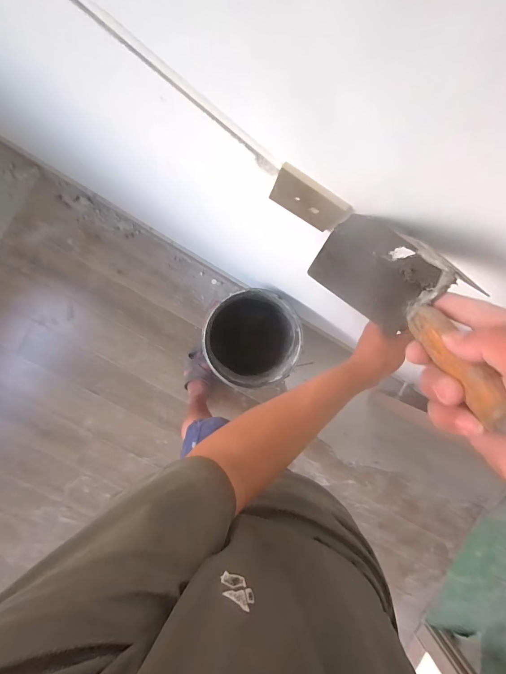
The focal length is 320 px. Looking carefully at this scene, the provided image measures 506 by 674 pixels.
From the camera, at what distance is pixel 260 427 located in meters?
0.35

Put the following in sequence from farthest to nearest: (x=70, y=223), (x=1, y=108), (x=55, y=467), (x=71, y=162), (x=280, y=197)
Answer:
(x=55, y=467) → (x=70, y=223) → (x=71, y=162) → (x=1, y=108) → (x=280, y=197)

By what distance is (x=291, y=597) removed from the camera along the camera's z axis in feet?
0.82

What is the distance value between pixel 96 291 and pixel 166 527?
1.14m

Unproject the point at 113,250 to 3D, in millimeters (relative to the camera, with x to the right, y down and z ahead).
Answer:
(-523, -325, 1191)

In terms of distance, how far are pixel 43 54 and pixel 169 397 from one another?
103.7cm

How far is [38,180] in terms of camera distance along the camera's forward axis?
1109 millimetres

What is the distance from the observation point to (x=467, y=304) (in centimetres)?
23.4

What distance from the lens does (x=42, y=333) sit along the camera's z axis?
1.20 meters

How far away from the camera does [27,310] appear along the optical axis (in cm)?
116.7

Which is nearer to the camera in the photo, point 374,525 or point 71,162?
point 71,162

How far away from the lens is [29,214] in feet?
3.70

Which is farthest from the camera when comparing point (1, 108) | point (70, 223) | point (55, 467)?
point (55, 467)

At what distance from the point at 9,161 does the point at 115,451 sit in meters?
1.11

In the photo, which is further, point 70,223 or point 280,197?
point 70,223

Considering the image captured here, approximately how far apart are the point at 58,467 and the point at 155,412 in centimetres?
47.1

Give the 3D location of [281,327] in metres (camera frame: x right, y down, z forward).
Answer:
(0.117, -0.040, 1.324)

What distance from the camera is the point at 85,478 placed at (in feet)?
4.05

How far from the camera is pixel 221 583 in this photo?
221mm

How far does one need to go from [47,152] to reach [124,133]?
0.859ft

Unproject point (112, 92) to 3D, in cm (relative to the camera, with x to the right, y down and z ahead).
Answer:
(-38.6, -67.2, 87.3)

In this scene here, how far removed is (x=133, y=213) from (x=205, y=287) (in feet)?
1.18

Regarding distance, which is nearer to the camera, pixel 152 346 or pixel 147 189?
pixel 147 189
